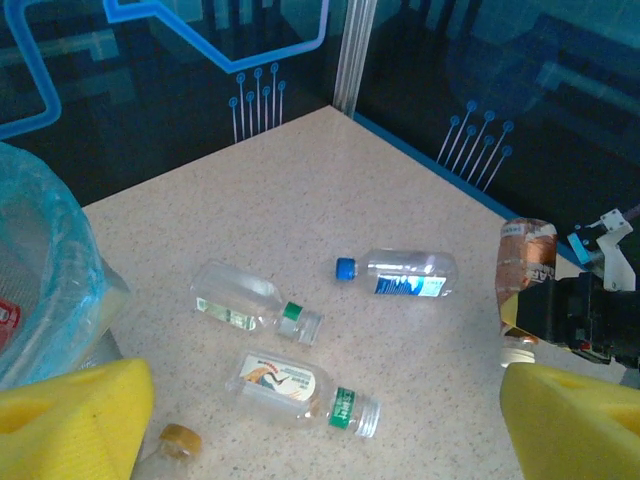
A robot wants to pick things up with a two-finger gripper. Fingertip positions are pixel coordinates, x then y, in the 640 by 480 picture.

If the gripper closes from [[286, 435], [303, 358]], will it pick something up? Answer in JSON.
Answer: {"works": true}

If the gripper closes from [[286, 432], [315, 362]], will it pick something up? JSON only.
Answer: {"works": true}

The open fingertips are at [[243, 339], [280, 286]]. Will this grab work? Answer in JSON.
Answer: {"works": true}

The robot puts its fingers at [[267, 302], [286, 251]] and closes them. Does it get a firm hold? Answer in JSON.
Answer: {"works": false, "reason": "finger_hits_object"}

